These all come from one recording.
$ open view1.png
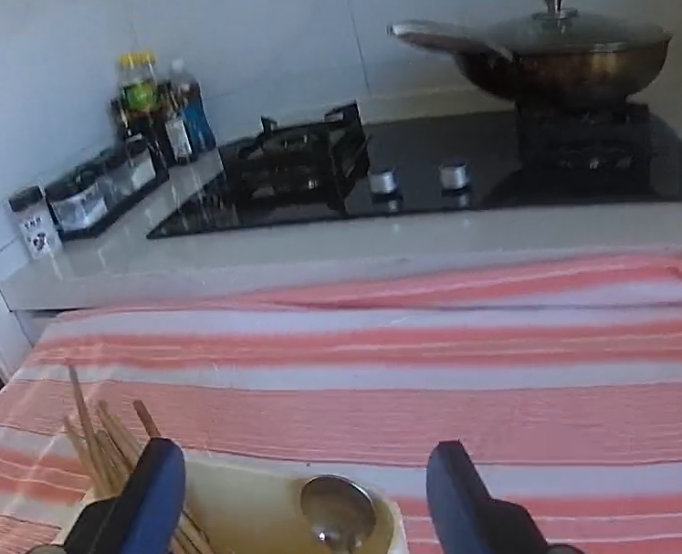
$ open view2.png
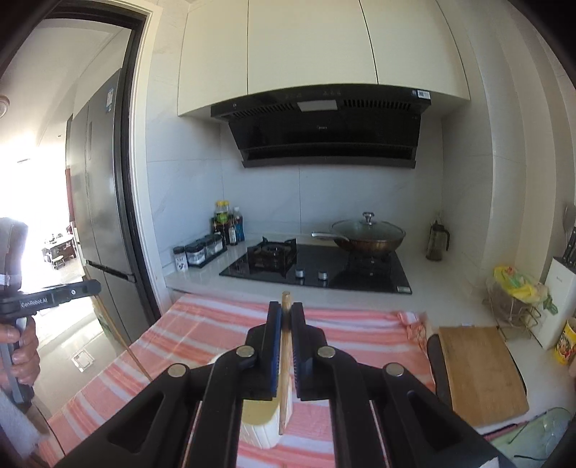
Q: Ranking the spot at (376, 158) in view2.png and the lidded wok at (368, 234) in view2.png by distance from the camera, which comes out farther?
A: The spot at (376, 158) in view2.png is further.
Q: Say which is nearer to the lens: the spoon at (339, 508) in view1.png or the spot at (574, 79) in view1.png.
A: the spoon at (339, 508) in view1.png
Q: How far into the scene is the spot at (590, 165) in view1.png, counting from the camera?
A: I'd say 66.1 cm.
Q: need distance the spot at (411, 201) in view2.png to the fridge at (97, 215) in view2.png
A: Best guess: 168.4 cm.
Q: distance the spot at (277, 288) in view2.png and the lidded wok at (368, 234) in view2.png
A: Somewhere around 38.9 cm.
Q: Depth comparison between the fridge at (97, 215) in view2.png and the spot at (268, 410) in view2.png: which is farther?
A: The fridge at (97, 215) in view2.png is the more distant one.
